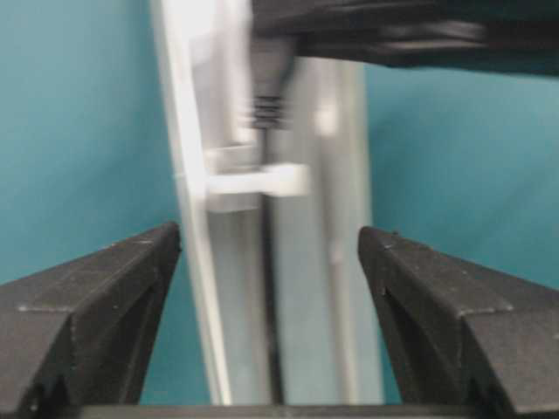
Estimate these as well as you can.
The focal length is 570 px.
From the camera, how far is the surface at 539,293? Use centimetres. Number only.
9.2
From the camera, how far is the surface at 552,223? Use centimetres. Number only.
26.8
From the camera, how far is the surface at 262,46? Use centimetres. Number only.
14.3
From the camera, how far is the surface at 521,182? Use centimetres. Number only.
25.9
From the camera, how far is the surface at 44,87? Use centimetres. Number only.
18.5
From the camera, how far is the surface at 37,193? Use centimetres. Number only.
19.0
